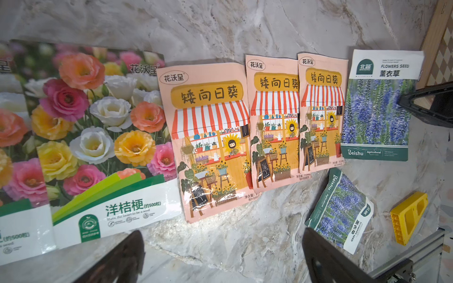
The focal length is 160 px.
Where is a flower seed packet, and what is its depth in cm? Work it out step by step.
Pixel: (205, 101)
Edges: (173, 146), (249, 131)
Apparent size = sqrt((249 - 173)**2 + (146 - 131)**2) = 77 px
Physical size ~ 9.8 cm
Distance = focal length * physical size / apparent size = 160 * 9.8 / 77 = 20.4 cm
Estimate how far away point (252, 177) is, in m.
0.22
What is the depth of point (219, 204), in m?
0.21
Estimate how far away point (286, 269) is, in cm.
26.6
